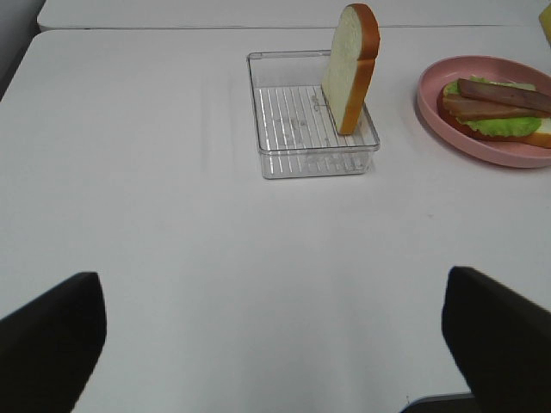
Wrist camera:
The camera is separated from pixel (213, 204) by 18 inches.
The camera is separated from pixel (301, 227) by 17 inches.
The camera is separated from pixel (511, 61) by 24 inches.
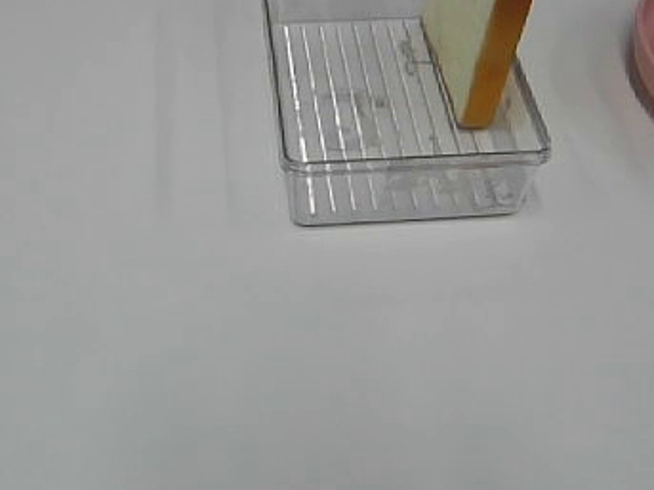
The camera is separated from pixel (630, 267) by 19 inches.
The camera is separated from pixel (90, 260) by 18 inches.
The camera is separated from pixel (189, 460) by 15 inches.
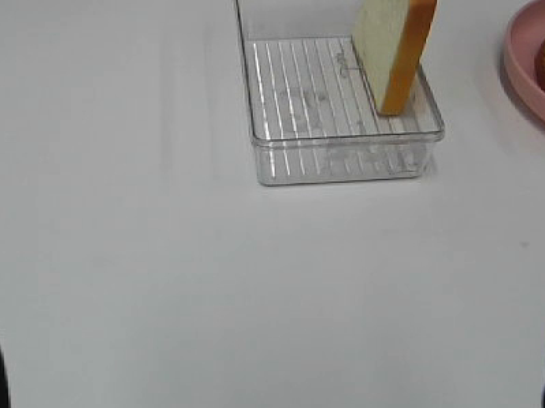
The camera is separated from pixel (170, 171) by 19 inches.
The camera is separated from pixel (74, 221) by 18 inches.
The camera is separated from pixel (254, 150) by 18 inches.
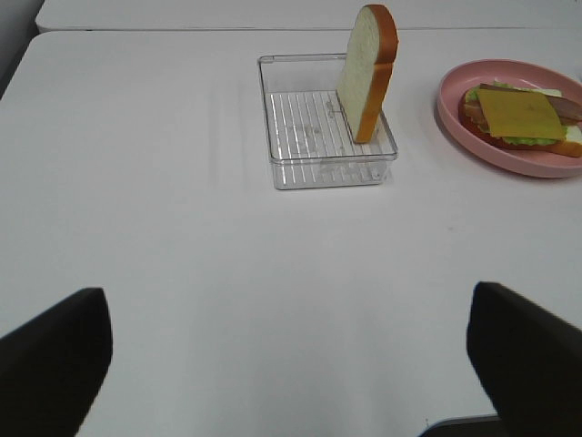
The camera is separated from pixel (326, 260) by 17 inches.
The camera is separated from pixel (53, 93) by 23 inches.
The camera is separated from pixel (443, 96) by 23 inches.
